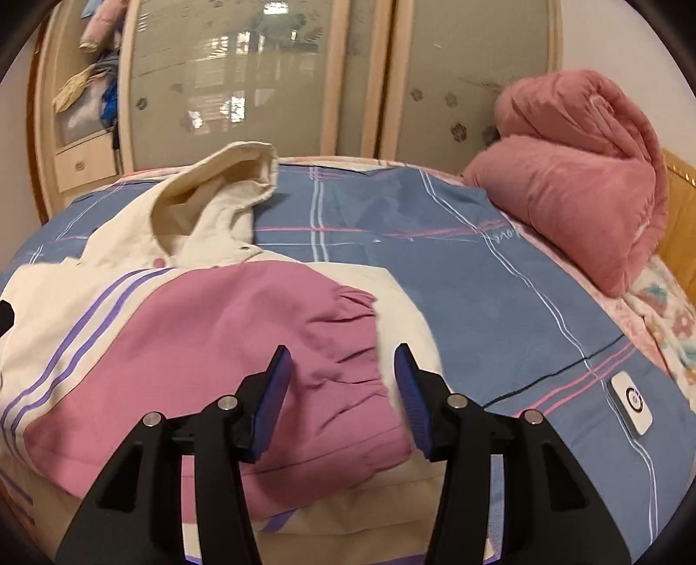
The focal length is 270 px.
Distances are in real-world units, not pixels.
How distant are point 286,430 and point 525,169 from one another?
0.715 meters

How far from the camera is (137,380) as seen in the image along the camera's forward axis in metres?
0.110

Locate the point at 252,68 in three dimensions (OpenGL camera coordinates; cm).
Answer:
(-30.3, 70.7, -62.7)

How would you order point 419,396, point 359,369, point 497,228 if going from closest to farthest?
point 419,396 → point 359,369 → point 497,228

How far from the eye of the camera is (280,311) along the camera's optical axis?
0.478 ft

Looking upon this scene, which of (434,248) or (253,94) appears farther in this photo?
(253,94)

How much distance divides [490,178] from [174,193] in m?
0.770

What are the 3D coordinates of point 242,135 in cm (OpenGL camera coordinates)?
(-34.9, 50.9, -77.3)

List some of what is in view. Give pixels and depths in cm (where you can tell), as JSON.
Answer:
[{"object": "jacket", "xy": [182, 330], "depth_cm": 13.6}, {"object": "blue plaid bedspread", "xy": [500, 296], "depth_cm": 31.5}, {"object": "wardrobe doors", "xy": [244, 78], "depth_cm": 64.5}, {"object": "rolled pink blanket", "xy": [578, 173]}, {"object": "pink sleeve", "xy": [226, 356], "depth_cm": 12.9}]

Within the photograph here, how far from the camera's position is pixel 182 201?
1.116 ft

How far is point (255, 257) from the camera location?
27.6 centimetres

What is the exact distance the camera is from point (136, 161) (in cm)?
70.8

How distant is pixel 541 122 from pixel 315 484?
0.837m

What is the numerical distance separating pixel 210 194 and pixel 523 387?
47.4 centimetres

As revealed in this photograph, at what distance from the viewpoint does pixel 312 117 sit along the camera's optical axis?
2.561ft

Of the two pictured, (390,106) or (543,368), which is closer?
(543,368)

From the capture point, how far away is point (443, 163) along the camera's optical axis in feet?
3.126

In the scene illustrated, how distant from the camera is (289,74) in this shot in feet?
2.197
